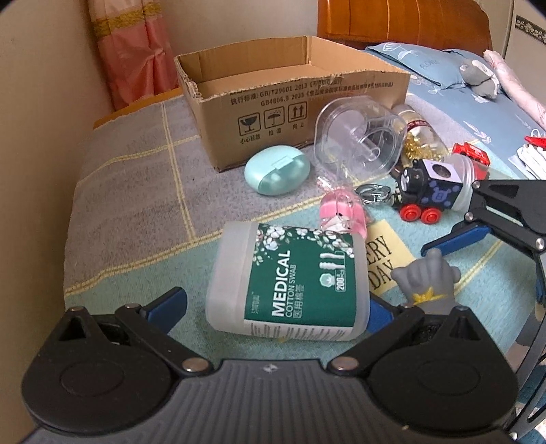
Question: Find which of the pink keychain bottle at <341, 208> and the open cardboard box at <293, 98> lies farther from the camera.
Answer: open cardboard box

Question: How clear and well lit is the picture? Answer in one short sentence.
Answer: The picture is evenly lit and mostly clear, with the lettering on the nearest label easy to read.

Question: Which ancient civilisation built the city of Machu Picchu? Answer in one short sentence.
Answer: Machu Picchu was built by the Inca in the fifteenth century.

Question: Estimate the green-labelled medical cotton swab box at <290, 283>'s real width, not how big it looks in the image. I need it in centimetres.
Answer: 8.2

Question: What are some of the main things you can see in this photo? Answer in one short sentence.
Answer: There is an open cardboard box, a white container with a green label, a mint oval object, a clear rounded container, a toy with red wheels and black gripper parts.

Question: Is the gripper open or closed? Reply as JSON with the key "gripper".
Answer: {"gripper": "open"}

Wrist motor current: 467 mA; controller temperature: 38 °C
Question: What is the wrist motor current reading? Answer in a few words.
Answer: 467 mA

